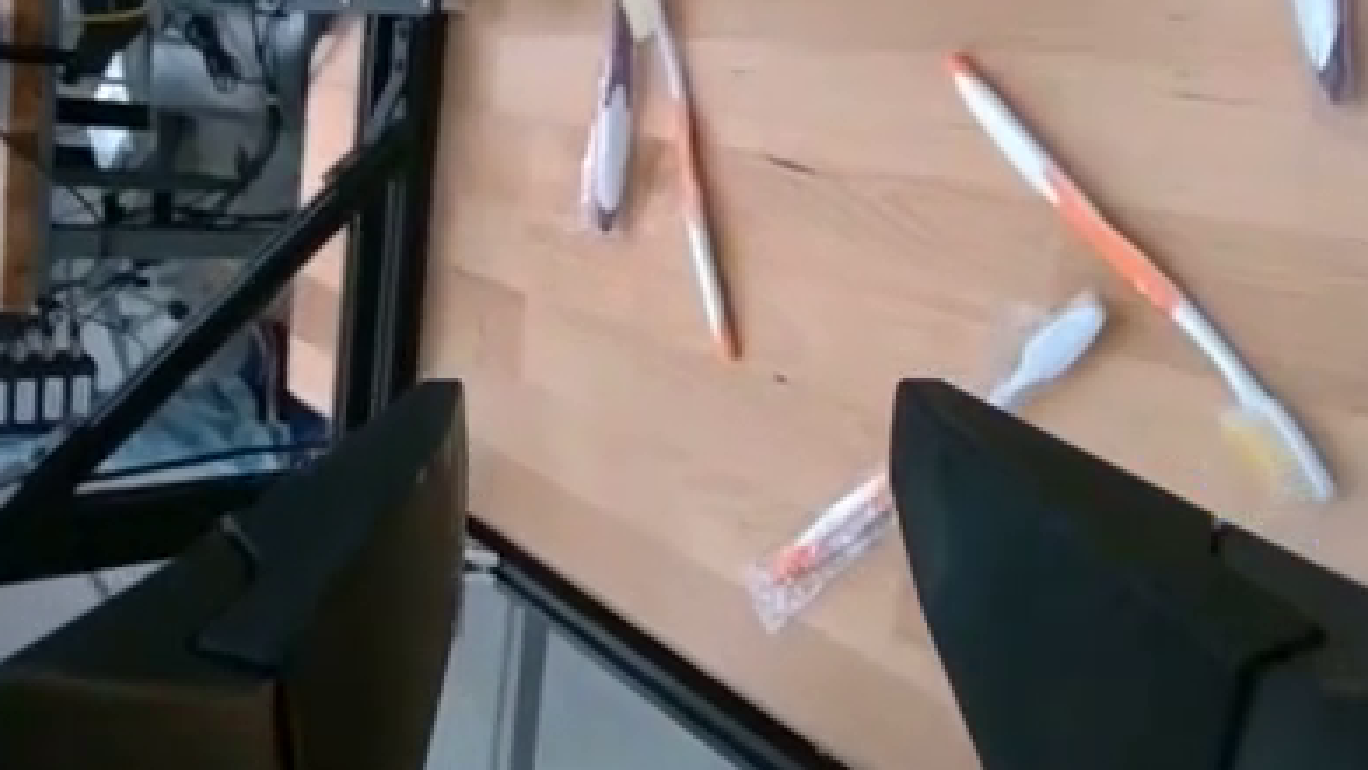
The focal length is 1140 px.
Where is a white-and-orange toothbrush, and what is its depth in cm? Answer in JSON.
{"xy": [1264, 432], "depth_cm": 32.6}
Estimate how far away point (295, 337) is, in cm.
86.1
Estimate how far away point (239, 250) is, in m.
1.980
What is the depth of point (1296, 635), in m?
0.061
